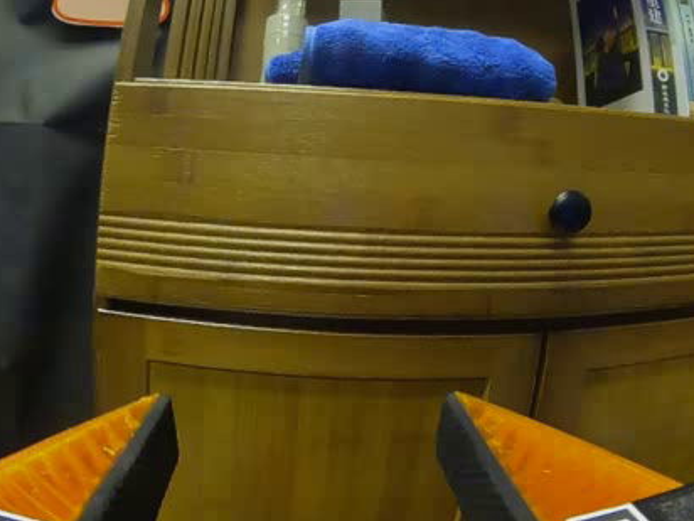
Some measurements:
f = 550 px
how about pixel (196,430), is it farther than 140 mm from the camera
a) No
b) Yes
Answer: b
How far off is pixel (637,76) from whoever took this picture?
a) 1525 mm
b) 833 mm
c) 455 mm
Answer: c
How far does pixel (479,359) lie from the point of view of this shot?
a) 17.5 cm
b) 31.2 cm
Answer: b
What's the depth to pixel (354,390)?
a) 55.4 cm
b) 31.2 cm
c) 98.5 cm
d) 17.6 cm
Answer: b
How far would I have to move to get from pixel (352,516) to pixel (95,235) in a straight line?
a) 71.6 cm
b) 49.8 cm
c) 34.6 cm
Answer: b
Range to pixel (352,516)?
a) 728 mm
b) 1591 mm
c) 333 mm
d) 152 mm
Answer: c
